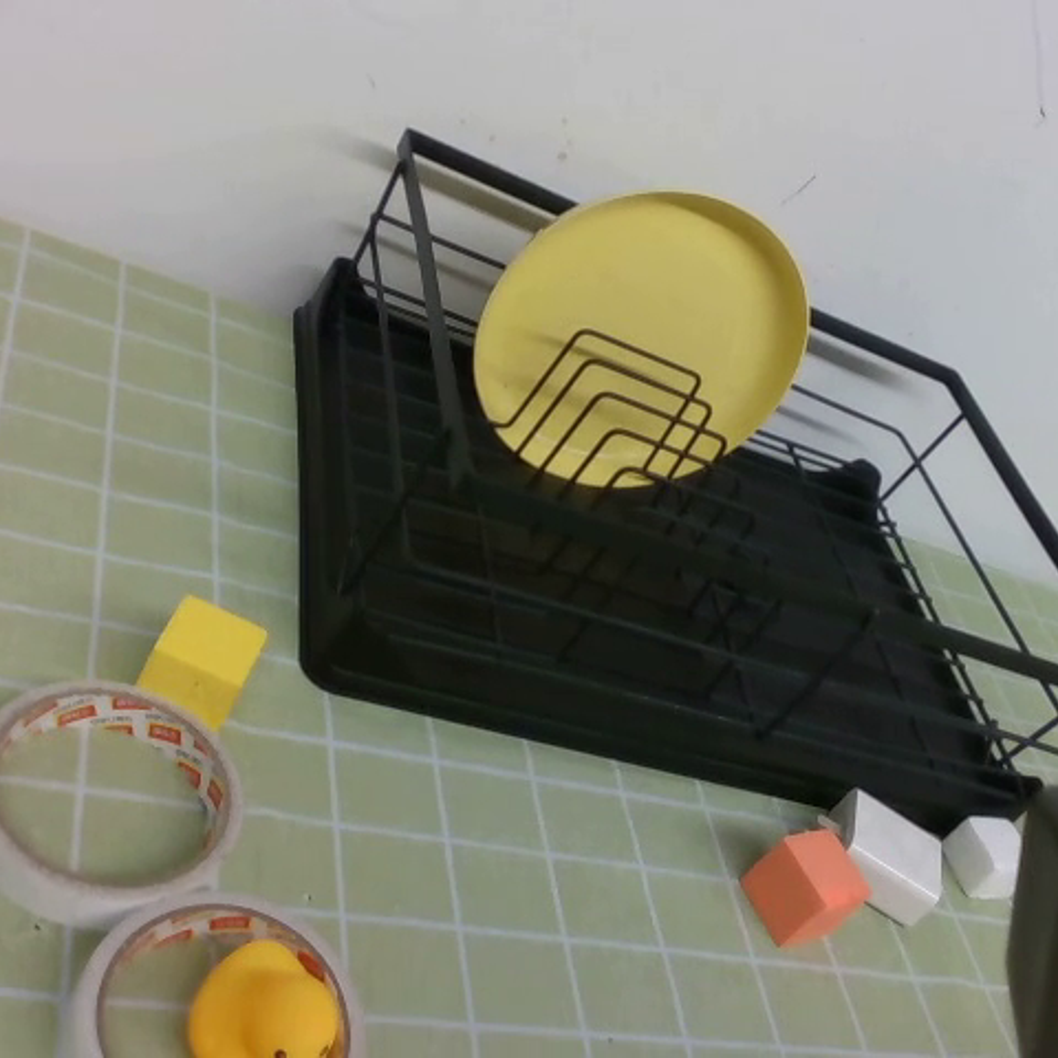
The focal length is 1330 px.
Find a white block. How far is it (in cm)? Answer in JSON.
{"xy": [893, 854], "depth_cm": 64.4}
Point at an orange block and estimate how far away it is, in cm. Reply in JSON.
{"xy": [805, 882], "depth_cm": 58.9}
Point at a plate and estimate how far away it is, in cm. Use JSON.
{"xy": [644, 331], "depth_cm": 75.3}
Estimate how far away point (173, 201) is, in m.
0.73
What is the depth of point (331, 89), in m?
0.71
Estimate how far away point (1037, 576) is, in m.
1.08
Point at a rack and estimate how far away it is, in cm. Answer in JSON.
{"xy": [724, 622], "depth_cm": 71.4}
